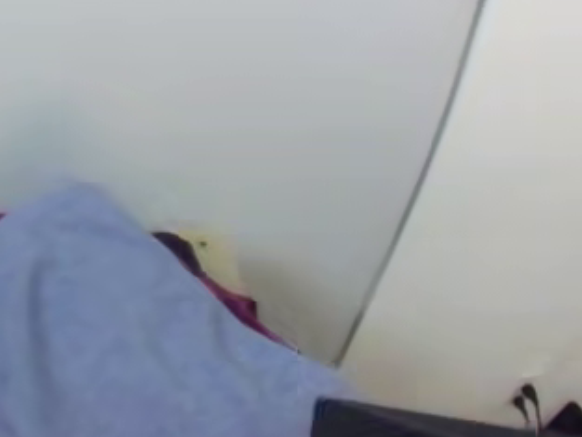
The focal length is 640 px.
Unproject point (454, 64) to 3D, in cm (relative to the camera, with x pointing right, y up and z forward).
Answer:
(18.7, 16.8, 68.1)

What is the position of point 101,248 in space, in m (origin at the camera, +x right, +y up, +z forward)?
(-0.103, -0.016, 0.339)

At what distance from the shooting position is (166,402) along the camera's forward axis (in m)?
0.277

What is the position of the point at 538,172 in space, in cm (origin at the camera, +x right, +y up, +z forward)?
(34.5, 6.5, 83.6)

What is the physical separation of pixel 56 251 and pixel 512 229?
717 mm

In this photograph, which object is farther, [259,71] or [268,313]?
[268,313]

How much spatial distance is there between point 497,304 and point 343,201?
1.366 ft

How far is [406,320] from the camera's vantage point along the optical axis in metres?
0.922

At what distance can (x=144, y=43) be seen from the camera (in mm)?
523

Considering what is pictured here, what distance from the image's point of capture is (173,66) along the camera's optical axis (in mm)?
549

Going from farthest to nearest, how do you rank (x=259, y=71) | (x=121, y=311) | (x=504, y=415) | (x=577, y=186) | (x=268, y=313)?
(x=504, y=415)
(x=577, y=186)
(x=268, y=313)
(x=259, y=71)
(x=121, y=311)

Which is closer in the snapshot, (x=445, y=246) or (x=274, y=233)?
(x=274, y=233)

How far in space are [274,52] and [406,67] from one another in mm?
156

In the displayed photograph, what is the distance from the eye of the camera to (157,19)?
51.6 cm

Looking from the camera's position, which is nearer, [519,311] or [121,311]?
[121,311]

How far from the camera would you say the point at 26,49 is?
481 millimetres

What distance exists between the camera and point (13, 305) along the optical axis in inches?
11.79

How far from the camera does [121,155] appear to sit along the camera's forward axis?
58.1cm

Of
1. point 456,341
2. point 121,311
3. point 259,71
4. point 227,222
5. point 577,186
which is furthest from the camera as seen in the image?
point 456,341

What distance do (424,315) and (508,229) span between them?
0.176 metres

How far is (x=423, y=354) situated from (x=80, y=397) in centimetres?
80.2

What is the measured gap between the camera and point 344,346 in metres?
0.919

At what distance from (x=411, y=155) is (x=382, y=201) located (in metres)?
0.067
